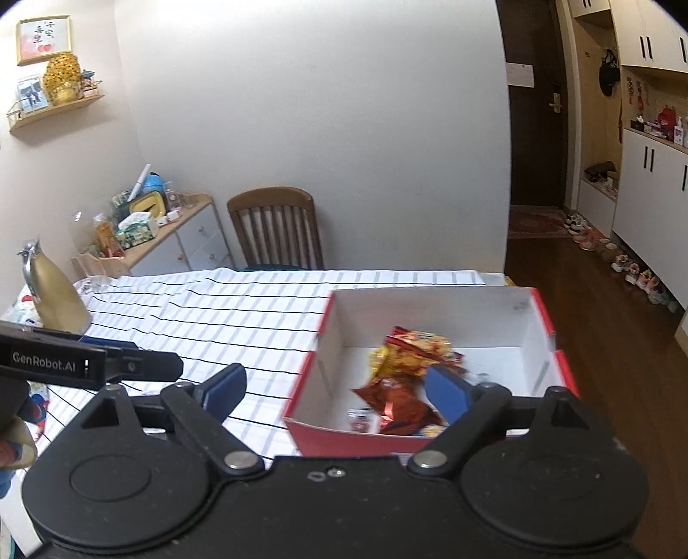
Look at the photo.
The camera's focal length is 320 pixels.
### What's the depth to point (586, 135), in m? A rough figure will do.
approximately 1.86 m

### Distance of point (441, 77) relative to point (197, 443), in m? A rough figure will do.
approximately 1.24 m

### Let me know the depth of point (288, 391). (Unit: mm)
approximately 438 mm

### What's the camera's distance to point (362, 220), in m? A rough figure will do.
approximately 1.31 m

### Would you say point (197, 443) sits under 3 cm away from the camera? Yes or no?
no

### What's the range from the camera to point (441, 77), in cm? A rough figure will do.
approximately 92 cm

